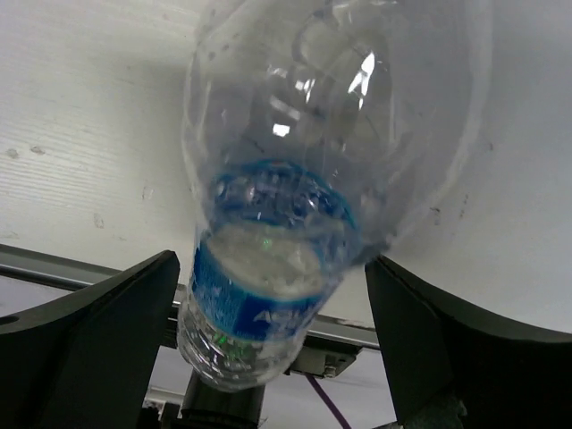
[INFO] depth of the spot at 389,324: 4.7 in
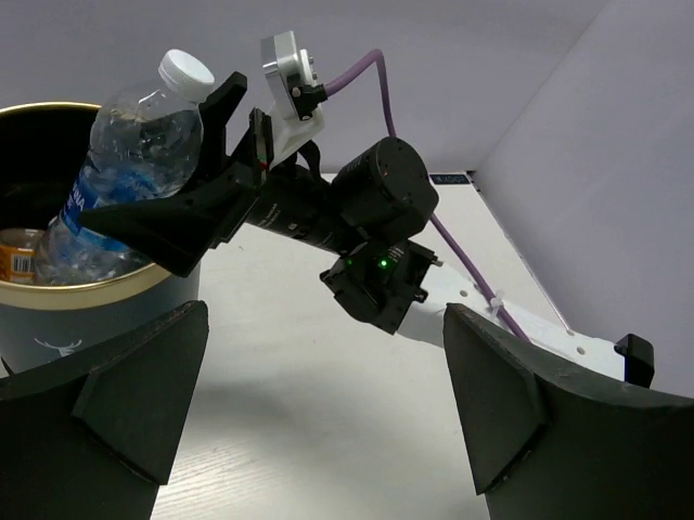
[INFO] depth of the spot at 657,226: 28.7 in
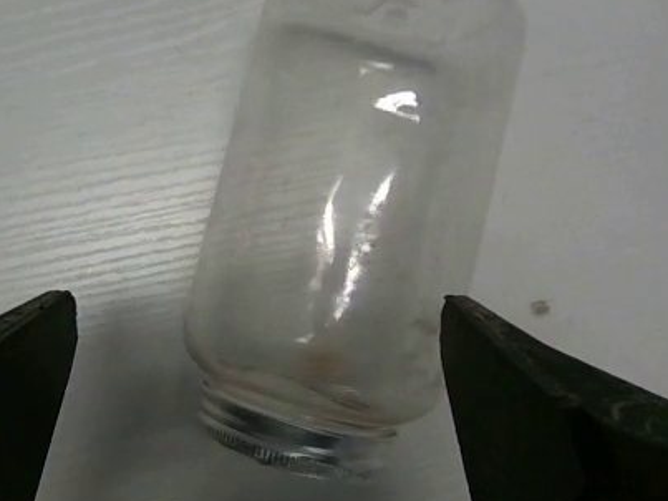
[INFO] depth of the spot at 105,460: 7.8 in
